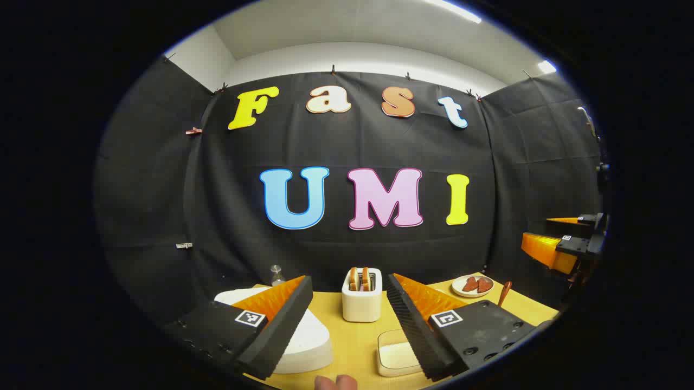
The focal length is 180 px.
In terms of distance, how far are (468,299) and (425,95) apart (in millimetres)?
1214

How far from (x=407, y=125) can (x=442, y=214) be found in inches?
21.30

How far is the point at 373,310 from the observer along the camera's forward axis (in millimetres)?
413

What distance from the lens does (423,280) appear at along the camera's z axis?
29.27 inches

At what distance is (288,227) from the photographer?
29.16 inches

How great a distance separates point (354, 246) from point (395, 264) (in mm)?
225

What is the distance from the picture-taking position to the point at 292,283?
12.3 cm

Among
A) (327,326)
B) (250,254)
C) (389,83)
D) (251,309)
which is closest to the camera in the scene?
(251,309)

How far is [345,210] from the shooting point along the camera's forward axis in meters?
0.759

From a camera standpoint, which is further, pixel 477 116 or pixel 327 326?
pixel 477 116

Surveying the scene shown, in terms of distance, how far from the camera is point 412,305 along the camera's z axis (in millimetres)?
83

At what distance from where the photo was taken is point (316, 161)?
0.763 m

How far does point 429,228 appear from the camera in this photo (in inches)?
29.90

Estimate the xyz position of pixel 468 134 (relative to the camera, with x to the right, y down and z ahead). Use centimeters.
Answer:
(72.4, -43.6, 78.3)

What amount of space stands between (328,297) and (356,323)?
0.243 meters

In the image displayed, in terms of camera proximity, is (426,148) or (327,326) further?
(426,148)

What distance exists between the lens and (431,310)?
7.1cm

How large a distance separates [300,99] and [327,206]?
67.2cm

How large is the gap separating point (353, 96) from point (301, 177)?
0.568 m

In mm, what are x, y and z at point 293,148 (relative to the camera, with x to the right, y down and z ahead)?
(-256, -270, 761)

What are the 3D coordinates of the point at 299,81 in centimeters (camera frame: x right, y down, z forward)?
(-28.2, -78.6, 77.8)

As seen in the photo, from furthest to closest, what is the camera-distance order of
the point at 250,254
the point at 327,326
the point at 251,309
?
the point at 250,254 → the point at 327,326 → the point at 251,309
